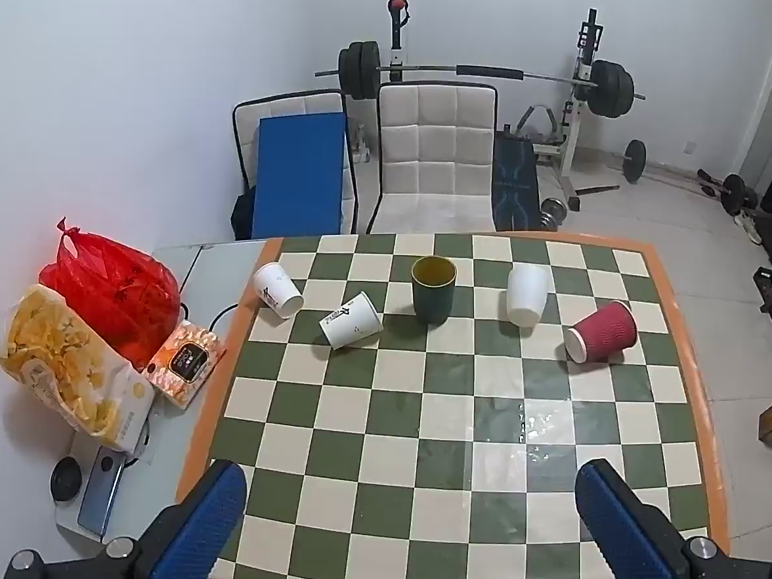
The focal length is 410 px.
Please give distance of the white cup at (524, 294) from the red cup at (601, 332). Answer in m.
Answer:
Around 0.148 metres, point to point.
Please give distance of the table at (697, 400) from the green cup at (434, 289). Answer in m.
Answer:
Around 0.531 metres, point to point.
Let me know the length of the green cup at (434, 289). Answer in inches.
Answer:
close to 4.8 inches
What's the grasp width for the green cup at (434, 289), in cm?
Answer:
About 6.7 centimetres, judging by the image.
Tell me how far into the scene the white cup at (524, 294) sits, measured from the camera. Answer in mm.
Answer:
Approximately 670 millimetres.
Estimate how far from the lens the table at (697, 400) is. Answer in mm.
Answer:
The camera is 608 millimetres from the table at (697, 400).
